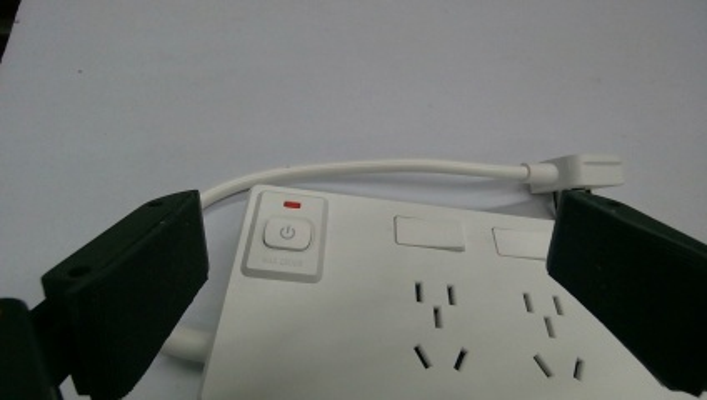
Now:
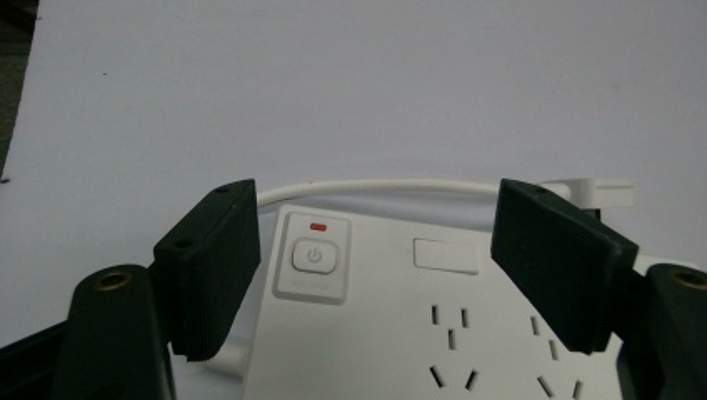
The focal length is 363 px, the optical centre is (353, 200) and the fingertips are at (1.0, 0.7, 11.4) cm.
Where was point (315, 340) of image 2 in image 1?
[287, 320]
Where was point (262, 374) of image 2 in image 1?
[226, 360]
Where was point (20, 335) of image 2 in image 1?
out of view
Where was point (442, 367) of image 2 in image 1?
[428, 346]
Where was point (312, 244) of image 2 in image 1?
[285, 221]
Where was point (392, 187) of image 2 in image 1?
[372, 168]
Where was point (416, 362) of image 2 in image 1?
[398, 342]
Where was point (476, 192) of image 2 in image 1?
[460, 169]
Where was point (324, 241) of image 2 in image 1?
[298, 218]
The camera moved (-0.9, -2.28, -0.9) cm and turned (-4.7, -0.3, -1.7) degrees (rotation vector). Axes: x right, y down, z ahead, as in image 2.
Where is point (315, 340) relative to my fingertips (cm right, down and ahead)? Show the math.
In image 1: (287, 320)
Lens distortion: small
Without the rotation = (287, 320) rotated by (4.7, 0.3, 1.7) degrees = (287, 286)
Parallax in y = 286 − 340 = -54 px
Pixels from centre = 286 − 200 = 86 px
Depth = (focal length × move down − pixels from centre × move ahead) ÷ parallax = (363 × (-2.28) − 86 × (-0.9)) ÷ (-54) = (-827.64 − (-77.4)) ÷ (-54) = -750.24 ÷ (-54) = 13.9 cm
Right of the camera = (x − centre x) × depth ÷ focal length = (315 − 353) × 13.9 ÷ 363 = -1.5 cm
Down from the camera = (y − centre y) × depth ÷ focal length = (340 − 200) × 13.9 ÷ 363 = 5.4 cm
From the fingertips = (right, down, depth) − fingertips = (-1.5, 5.4, 13.9) − (1.0, 0.7, 11.4) = (-2.5, 4.7, 2.5) cm
Is that point where the fingertips would close? no
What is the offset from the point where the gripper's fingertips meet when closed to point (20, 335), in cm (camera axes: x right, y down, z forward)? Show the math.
In image 1: out of view, so can't triangulate
Depth by eye ≈ 14.3 cm
Right of the camera = (x − centre x) × depth ÷ focal length = (20 − 353) × 14.3 ÷ 363 = -13.1 cm
Down from the camera = (y − centre y) × depth ÷ focal length = (335 − 200) × 14.3 ÷ 363 = 5.3 cm
From the fingertips = (right, down, depth) − fingertips = (-13.1, 5.3, 14.3) − (1.0, 0.7, 11.4) = (-14.1, 4.6, 2.9) cm
Is that point where the fingertips would close? no
